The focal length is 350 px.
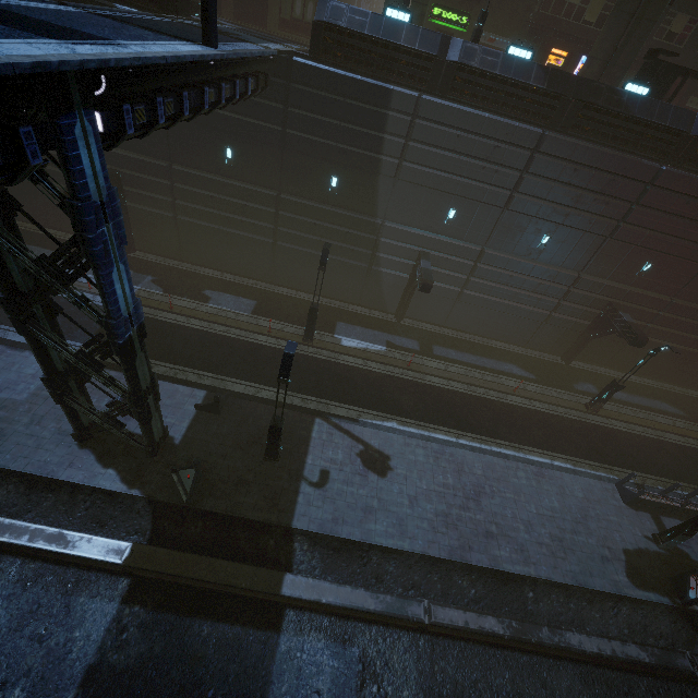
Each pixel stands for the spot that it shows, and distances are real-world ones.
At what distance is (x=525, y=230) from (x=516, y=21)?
1418cm

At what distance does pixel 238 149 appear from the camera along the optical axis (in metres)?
18.2

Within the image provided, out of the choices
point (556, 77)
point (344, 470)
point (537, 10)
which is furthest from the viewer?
point (537, 10)

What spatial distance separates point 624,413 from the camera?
21547 mm

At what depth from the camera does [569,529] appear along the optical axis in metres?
14.9

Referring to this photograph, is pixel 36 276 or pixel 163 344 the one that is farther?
pixel 163 344

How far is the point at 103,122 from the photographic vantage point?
691cm

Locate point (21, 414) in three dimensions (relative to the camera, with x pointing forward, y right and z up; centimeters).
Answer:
(1331, -1250, -252)

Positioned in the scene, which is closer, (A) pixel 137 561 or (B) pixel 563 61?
(A) pixel 137 561

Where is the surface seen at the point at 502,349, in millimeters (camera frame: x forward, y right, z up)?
(23656, 10387, -37)

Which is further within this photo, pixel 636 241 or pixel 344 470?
pixel 636 241

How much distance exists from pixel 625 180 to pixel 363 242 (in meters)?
13.3

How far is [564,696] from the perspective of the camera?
11.6 meters

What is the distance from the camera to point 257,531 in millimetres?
12570

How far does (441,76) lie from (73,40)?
14.7 m

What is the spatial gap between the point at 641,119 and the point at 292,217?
683 inches

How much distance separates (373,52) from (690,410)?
94.7 ft

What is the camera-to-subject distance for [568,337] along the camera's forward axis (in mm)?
23594

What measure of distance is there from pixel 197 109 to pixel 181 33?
265cm

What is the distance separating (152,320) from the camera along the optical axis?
18438mm

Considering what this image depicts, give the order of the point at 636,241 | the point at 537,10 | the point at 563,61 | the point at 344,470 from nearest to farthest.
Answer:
1. the point at 344,470
2. the point at 636,241
3. the point at 537,10
4. the point at 563,61

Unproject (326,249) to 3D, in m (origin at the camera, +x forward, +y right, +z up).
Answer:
(16.56, -1.06, 4.74)

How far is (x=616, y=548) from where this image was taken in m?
14.8
